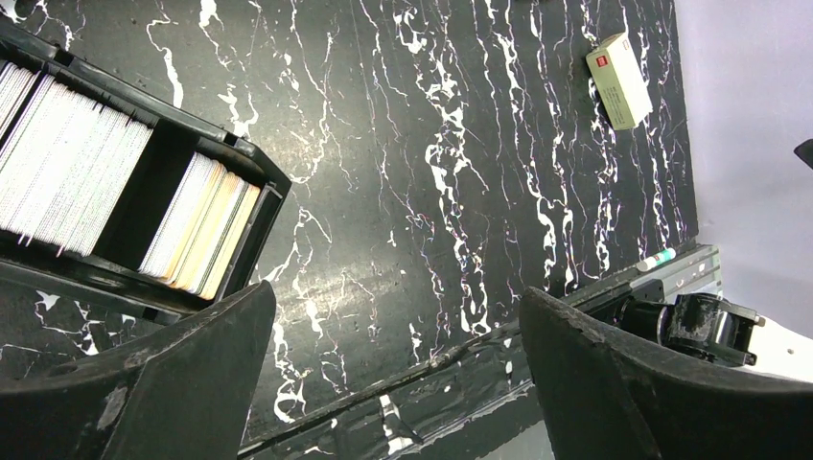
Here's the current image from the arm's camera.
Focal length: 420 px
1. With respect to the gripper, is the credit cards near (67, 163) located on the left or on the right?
Left
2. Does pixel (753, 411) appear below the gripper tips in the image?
Yes
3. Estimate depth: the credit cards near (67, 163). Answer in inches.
Approximately 9.1 inches
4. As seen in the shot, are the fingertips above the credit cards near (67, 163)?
No
